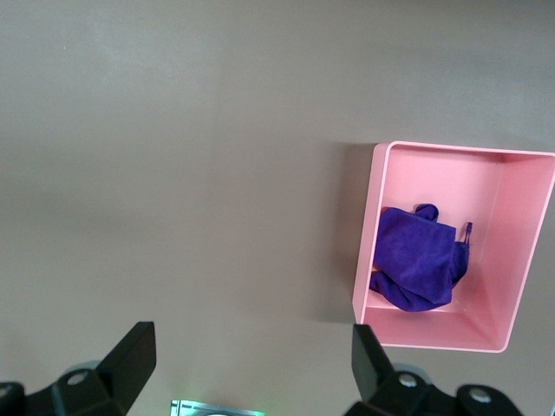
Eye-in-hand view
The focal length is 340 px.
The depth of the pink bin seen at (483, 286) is 23.8 in.
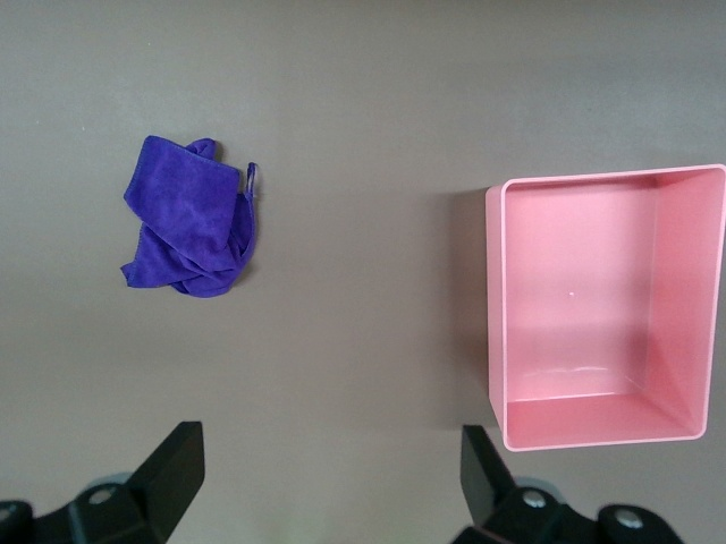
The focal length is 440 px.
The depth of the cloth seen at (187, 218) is 21.7 in.
